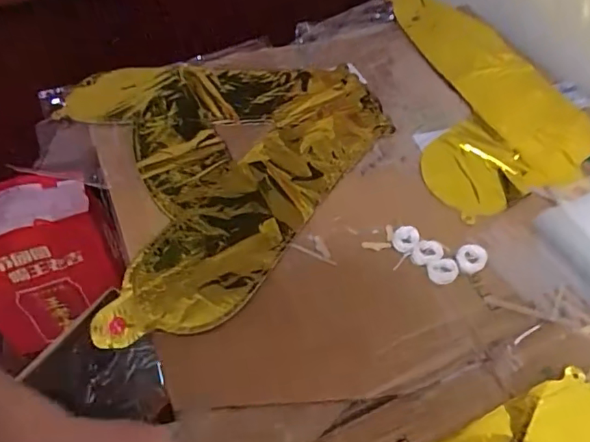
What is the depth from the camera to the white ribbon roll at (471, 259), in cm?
47.3
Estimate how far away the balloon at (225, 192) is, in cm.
56.7
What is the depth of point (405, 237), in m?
0.481
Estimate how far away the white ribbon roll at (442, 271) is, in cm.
46.1
